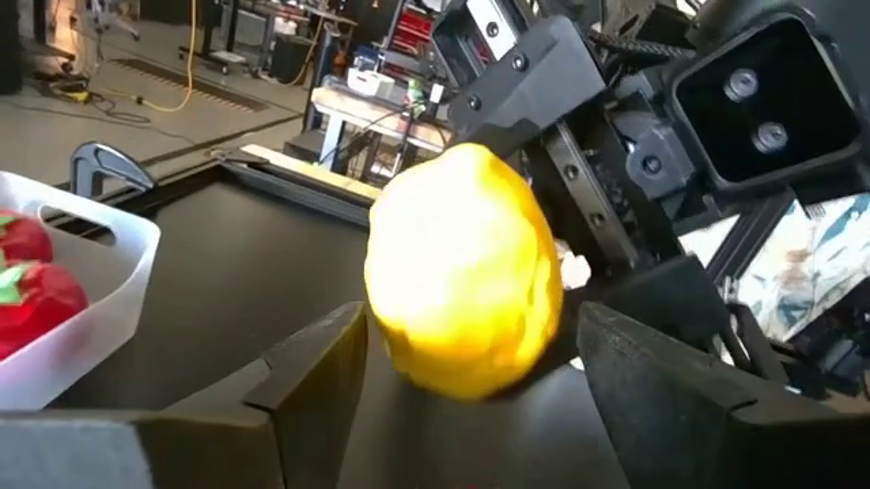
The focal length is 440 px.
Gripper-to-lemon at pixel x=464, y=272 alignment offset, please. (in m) 0.004 m left and 0.016 m up should do it.
